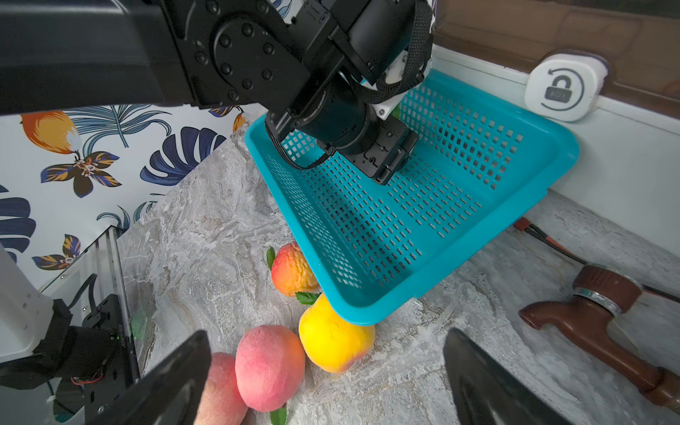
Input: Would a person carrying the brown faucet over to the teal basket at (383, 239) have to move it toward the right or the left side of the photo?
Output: left
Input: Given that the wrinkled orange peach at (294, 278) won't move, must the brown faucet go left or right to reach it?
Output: left
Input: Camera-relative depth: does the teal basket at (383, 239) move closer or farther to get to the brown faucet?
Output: closer
